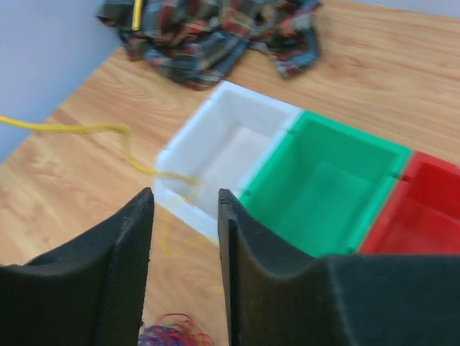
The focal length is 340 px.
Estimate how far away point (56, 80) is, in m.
0.697
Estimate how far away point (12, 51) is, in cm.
61.3
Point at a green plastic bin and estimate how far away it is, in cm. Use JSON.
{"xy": [314, 194], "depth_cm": 42.0}
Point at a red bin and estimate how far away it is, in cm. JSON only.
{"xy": [455, 212], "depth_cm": 34.9}
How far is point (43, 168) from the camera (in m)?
0.587
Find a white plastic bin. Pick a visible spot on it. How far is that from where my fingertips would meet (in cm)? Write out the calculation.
Where the fingertips would meet: pixel (186, 197), depth ≈ 14.9 cm
White plastic bin: pixel (219, 150), depth ≈ 49.7 cm
Ahead = object depth − fingertip depth = 49.7 − 14.9 = 34.8 cm
Right of the fingertips ≈ 3.3 cm
Down from the fingertips ≈ -2.3 cm
Total distance = √(ahead² + right² + down²) = √(34.8² + 3.3² + (-2.3)²) = 35.0 cm
